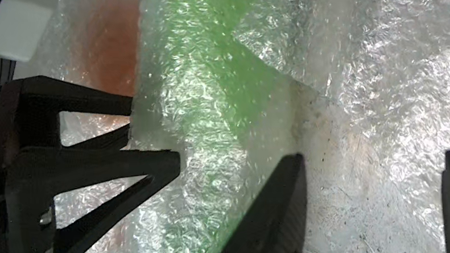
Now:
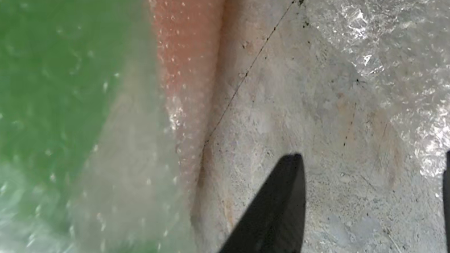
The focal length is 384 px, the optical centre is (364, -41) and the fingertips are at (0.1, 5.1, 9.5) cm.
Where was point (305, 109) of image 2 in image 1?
[287, 130]
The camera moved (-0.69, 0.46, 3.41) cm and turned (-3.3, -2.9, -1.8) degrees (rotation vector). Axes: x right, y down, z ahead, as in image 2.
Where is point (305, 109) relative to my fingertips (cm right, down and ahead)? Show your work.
In image 1: (287, 130)
Lens distortion: small, but non-square pixels can throw off triangulation
Estimated depth ≈ 25.3 cm
Right of the camera ≈ -3.9 cm
Down from the camera ≈ 9.2 cm
From the fingertips = (right, down, depth) - fingertips = (-3.9, 9.2, 25.3) - (0.1, 5.1, 9.5) = (-4.0, 4.1, 15.8) cm
Between the fingers? no
